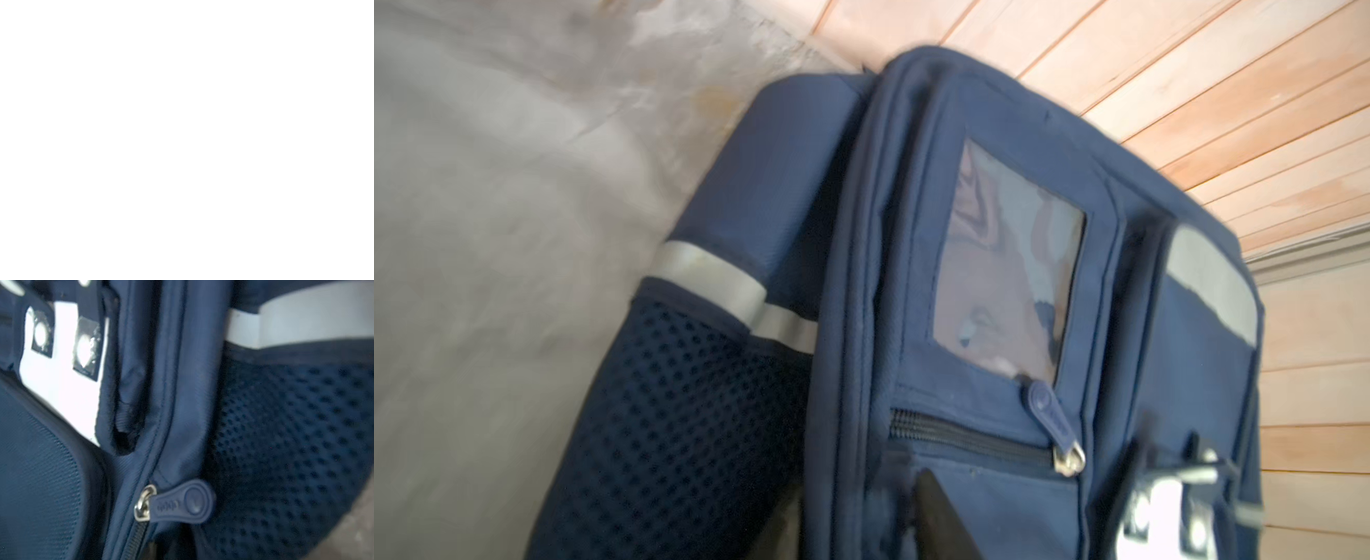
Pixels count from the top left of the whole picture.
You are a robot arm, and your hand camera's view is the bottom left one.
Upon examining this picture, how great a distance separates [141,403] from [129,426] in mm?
10

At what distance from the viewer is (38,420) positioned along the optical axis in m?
0.124

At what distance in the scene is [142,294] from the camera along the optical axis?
79 mm

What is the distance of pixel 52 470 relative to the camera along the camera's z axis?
11.5 cm

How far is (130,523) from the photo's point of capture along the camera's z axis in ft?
0.314

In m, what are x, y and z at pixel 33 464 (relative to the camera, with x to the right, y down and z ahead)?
(-0.088, 0.024, 0.123)

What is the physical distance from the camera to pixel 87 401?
100mm

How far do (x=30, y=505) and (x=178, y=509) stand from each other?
0.098 m

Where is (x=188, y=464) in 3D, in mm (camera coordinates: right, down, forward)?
(0, 15, 81)

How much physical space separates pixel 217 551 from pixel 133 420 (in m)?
0.056

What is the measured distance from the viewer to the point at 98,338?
0.093 m

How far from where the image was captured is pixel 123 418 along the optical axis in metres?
0.090

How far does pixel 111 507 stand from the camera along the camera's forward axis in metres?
0.109

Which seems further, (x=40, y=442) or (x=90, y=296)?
(x=40, y=442)

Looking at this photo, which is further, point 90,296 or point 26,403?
point 26,403

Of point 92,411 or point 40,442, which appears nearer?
point 92,411

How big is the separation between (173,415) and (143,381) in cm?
1.8
